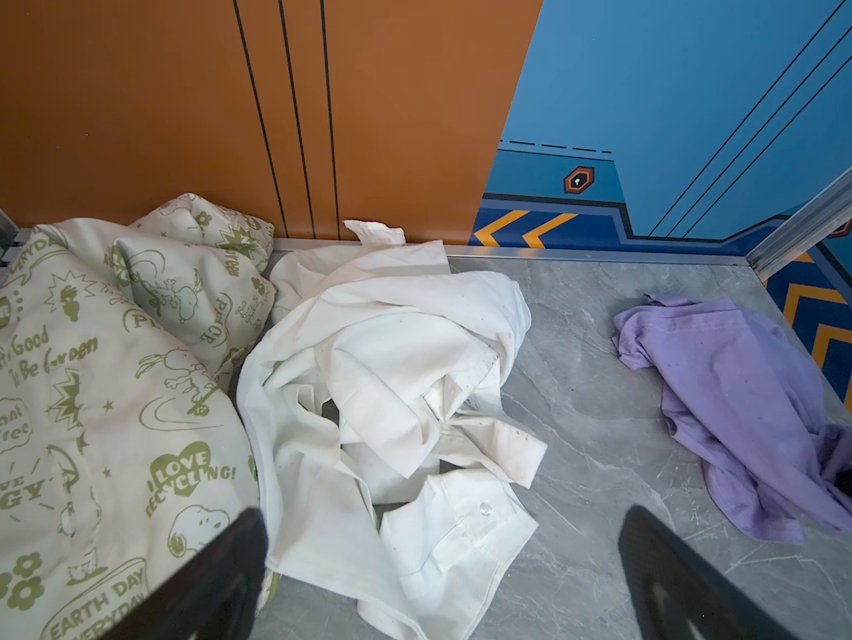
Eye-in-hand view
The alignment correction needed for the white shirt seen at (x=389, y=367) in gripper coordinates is 2 in left and 4 in down.
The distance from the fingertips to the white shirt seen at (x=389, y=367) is 10 in.
